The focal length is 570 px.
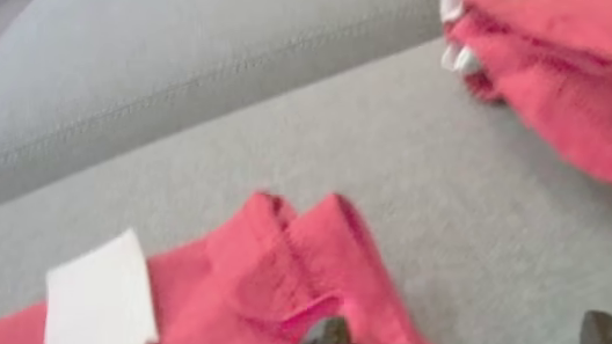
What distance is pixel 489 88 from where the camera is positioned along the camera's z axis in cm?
21.9

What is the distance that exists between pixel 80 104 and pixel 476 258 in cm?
43.2

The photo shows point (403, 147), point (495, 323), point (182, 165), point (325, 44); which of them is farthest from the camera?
point (325, 44)

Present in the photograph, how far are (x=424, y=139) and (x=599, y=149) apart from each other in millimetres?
80

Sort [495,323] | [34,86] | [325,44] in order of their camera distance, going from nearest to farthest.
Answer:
[495,323] → [325,44] → [34,86]

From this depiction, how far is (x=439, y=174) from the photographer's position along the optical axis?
7.48 inches

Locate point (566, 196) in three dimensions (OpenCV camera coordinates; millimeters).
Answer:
(75, 5, 158)

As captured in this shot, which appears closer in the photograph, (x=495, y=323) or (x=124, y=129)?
(x=495, y=323)

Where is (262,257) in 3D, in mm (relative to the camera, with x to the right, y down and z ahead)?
(-10, 20, 140)

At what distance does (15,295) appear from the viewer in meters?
0.222

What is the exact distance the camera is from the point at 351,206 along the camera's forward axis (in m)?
0.144

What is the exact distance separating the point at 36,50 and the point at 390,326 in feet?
1.906

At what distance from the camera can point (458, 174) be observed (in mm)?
186

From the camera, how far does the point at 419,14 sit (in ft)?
1.570

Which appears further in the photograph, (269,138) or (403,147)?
(269,138)

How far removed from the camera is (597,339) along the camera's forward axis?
86mm

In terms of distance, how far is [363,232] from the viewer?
0.140 metres

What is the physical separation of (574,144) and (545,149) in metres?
0.036

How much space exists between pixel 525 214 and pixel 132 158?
21.1 cm

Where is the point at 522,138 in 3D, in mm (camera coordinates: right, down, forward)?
(73, -13, 192)

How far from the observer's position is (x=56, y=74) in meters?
0.553

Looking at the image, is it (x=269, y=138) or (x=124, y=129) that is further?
(x=124, y=129)
